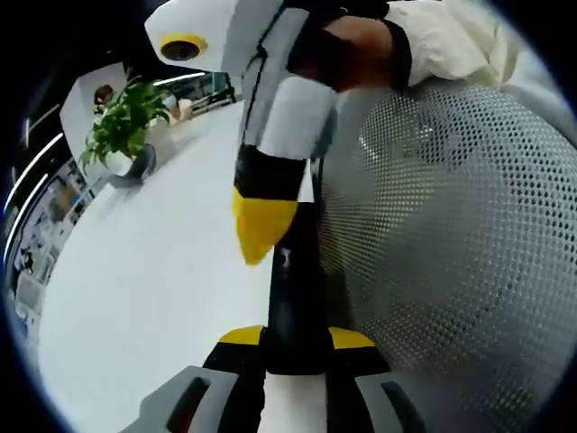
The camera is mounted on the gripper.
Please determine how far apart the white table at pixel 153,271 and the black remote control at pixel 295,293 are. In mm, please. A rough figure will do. 177 millimeters or so.
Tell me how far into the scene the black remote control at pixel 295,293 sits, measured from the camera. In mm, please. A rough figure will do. It's roughly 115 millimeters from the lens.
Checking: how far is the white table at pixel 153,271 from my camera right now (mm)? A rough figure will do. It's about 172 millimeters away.
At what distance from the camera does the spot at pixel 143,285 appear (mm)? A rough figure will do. Looks like 160 millimeters.
